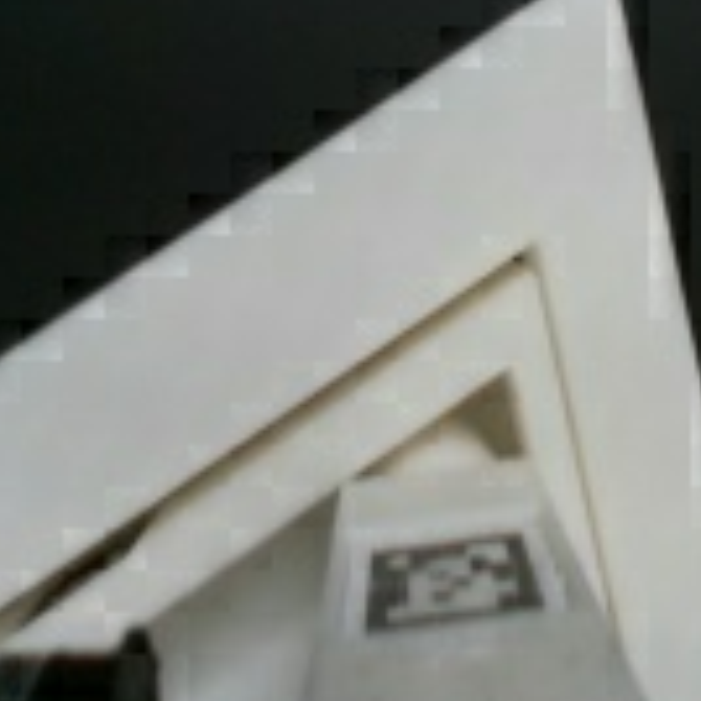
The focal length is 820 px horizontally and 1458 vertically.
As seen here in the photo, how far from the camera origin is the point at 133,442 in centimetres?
13.1

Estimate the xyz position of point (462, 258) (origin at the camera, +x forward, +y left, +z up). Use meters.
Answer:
(0.126, -0.017, 0.008)

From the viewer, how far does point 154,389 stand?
0.130 metres

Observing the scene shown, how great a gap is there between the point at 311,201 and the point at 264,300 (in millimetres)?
11

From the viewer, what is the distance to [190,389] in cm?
12.9

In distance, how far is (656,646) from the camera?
126mm

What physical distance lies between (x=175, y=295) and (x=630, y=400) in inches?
2.76

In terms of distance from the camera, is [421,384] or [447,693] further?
[421,384]

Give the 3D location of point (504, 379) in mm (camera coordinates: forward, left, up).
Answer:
(128, -24, -3)

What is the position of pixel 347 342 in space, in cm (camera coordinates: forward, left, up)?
(12.8, 0.0, 0.1)

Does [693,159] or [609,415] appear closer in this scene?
[609,415]

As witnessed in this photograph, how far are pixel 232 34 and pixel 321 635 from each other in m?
0.085

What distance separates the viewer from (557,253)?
124 mm

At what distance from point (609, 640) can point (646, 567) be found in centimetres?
4.8

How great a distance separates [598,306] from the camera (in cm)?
12.4

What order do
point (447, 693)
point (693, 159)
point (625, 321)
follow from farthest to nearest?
1. point (693, 159)
2. point (625, 321)
3. point (447, 693)

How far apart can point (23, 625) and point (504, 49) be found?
89 millimetres

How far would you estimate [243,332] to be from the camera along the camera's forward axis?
0.128 m

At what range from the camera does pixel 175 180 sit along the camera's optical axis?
15.8 cm

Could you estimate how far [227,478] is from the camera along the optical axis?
0.131 metres

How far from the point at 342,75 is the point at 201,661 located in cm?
6.6

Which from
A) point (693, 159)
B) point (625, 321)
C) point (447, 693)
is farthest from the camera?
point (693, 159)

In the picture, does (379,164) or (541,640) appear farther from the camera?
(379,164)
